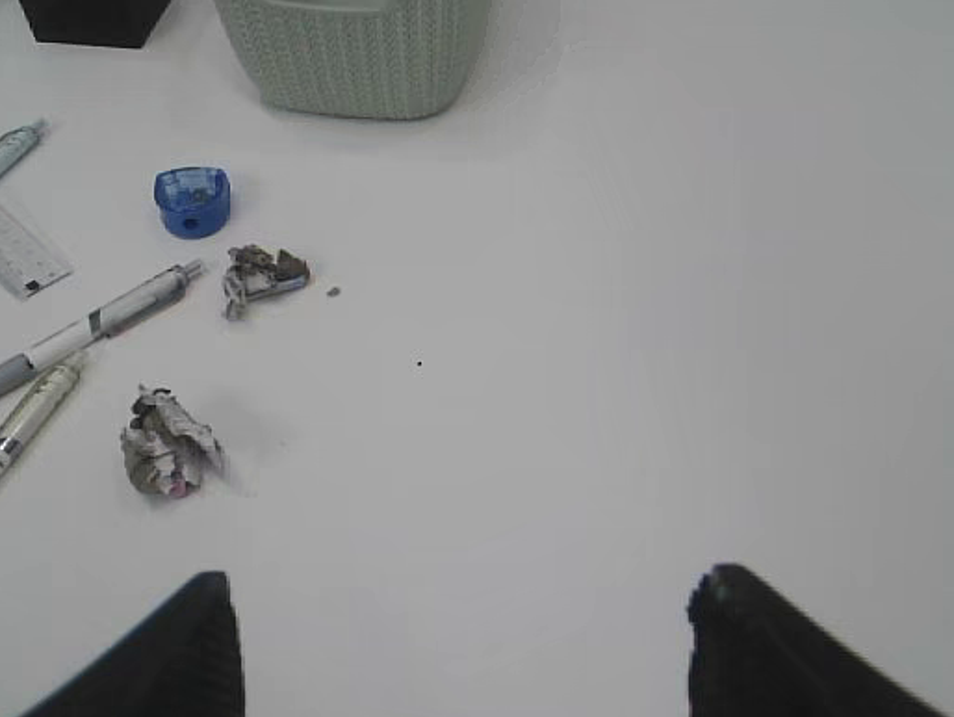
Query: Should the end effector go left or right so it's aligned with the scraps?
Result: Left.
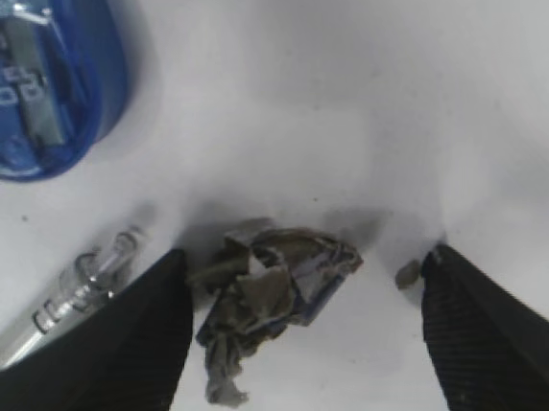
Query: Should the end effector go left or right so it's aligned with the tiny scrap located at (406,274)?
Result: Right.
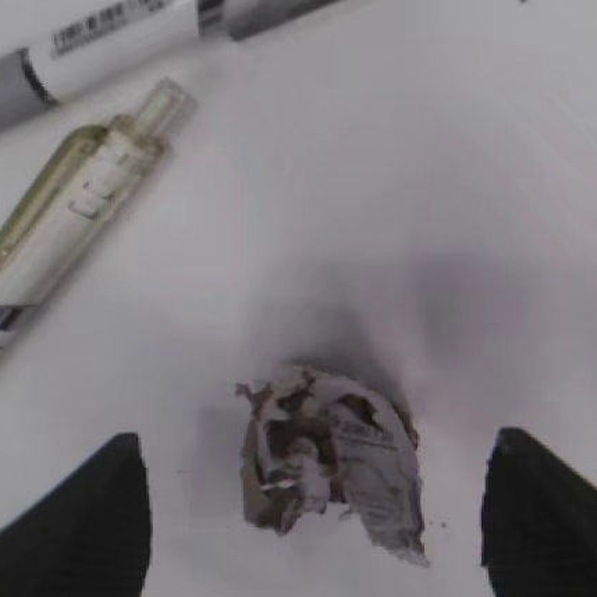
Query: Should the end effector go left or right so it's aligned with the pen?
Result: Left.
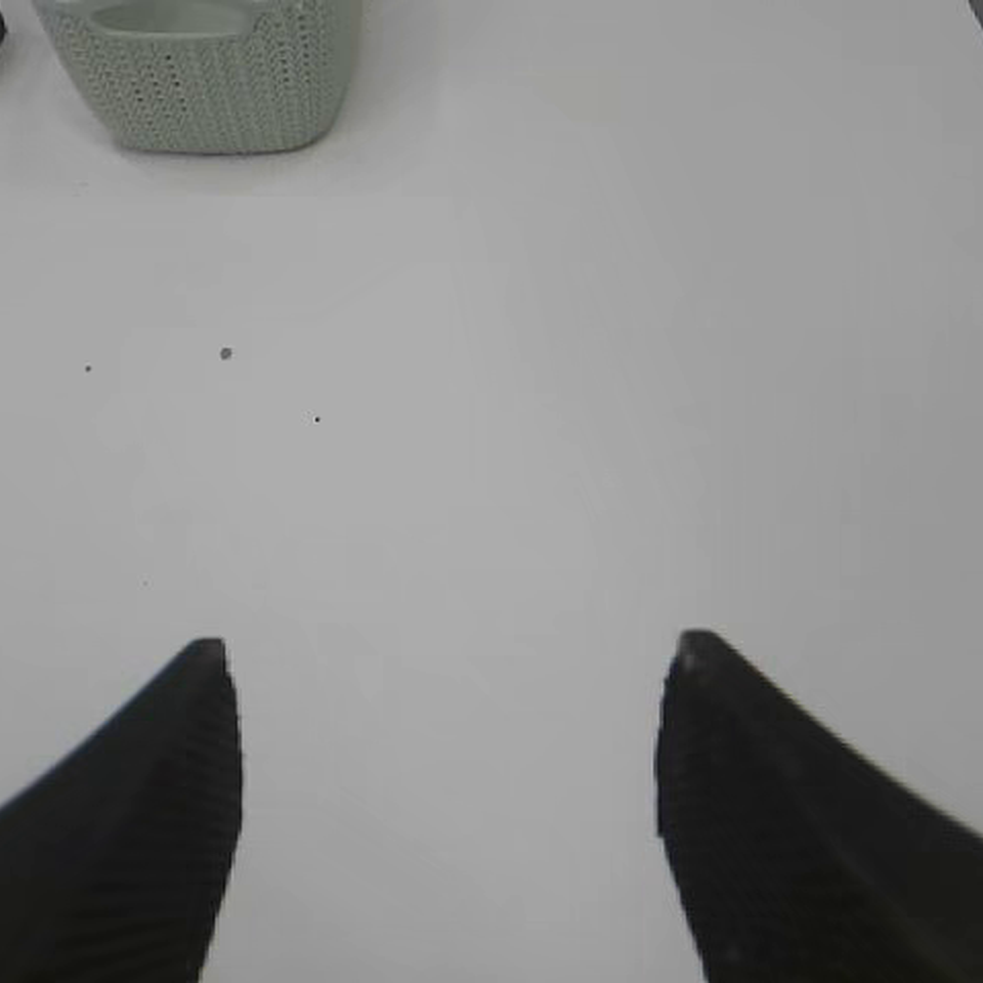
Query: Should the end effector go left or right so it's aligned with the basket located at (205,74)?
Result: Left.
